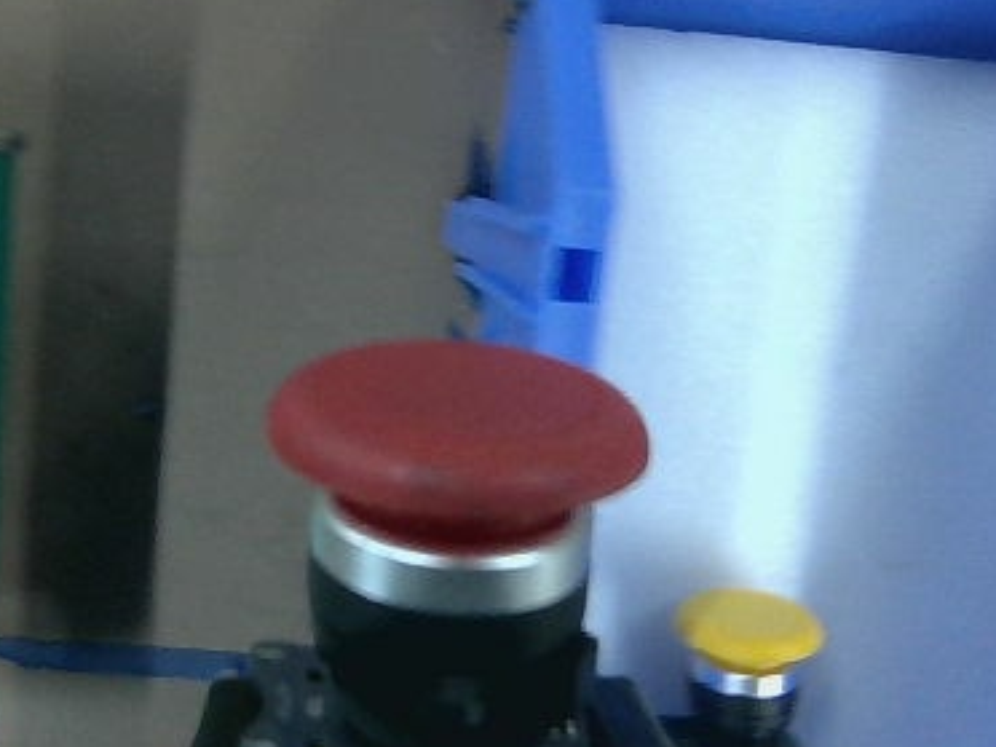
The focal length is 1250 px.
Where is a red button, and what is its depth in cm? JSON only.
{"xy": [451, 445], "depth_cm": 12.9}
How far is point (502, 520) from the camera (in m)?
0.127
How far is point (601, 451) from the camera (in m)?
0.131
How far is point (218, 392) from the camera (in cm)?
37.7
